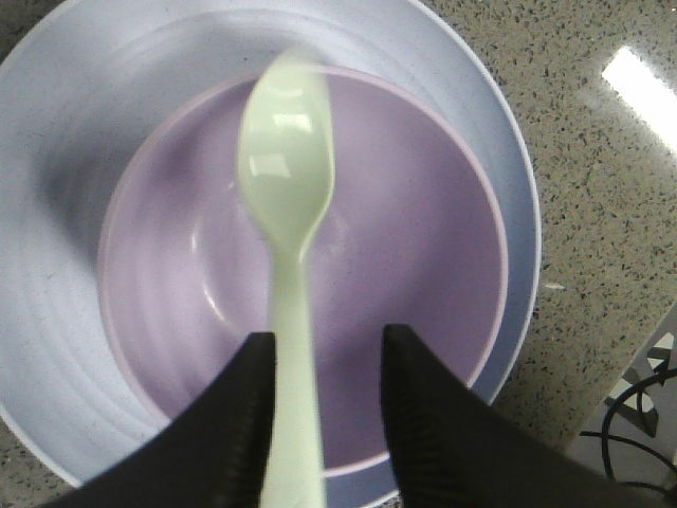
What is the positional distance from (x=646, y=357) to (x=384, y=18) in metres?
0.20

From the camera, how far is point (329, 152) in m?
0.18

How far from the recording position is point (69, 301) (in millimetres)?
196

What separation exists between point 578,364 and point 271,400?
196mm

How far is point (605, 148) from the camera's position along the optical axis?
0.815 feet

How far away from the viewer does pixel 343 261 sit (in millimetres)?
220

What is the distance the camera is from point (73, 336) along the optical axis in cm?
19.4

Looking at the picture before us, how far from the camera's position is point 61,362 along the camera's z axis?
190 mm

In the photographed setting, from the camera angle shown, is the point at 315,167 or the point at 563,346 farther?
the point at 563,346

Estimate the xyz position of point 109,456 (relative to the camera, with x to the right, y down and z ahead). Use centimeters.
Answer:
(-7.6, 8.1, 18.6)

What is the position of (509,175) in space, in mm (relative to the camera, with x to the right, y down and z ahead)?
(77, -22, 220)

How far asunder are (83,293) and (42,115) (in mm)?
66

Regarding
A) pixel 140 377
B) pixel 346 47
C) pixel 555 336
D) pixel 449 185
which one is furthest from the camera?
pixel 555 336

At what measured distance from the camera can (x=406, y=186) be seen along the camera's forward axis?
0.21 meters

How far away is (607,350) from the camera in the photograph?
25.2cm

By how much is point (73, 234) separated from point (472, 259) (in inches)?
5.81

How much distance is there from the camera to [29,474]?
0.689 ft

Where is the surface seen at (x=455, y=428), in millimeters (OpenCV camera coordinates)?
(19, 30, 78)

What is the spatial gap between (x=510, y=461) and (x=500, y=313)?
0.11 m

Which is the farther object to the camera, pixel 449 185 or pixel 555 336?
pixel 555 336

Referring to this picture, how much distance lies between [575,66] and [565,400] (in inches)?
6.15

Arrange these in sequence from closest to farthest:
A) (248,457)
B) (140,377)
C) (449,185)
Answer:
1. (248,457)
2. (140,377)
3. (449,185)
